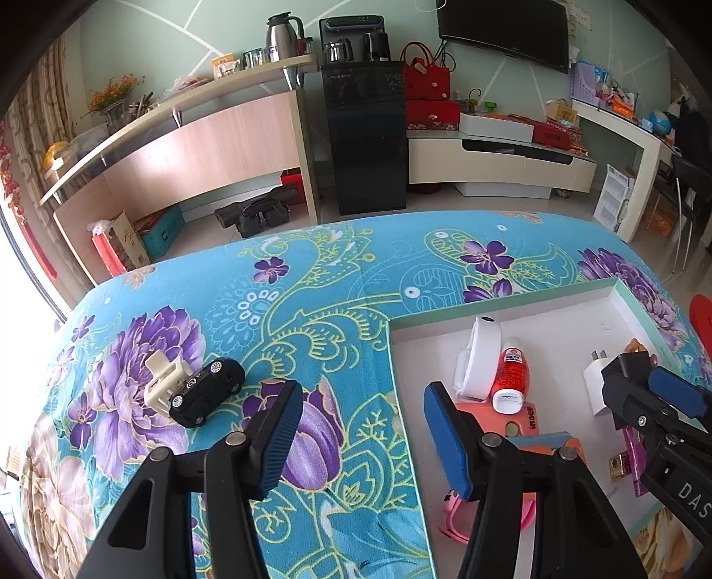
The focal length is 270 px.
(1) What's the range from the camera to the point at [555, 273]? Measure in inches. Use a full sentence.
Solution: From the lens, the point at [555, 273] is about 10.3 inches away.
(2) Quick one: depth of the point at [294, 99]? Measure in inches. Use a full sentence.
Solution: The range from the camera to the point at [294, 99] is 23.7 inches.
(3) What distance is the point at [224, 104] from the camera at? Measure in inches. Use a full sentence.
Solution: From the lens, the point at [224, 104] is about 38.3 inches away.
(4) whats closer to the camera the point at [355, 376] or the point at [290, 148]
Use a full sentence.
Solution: Of the two, the point at [355, 376] and the point at [290, 148], the one nearest the camera is the point at [355, 376].
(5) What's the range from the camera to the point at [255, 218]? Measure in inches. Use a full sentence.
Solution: The point at [255, 218] has a depth from the camera of 43.3 inches.
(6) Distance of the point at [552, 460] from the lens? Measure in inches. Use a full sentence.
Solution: The point at [552, 460] lies at roughly 2.4 inches from the camera.
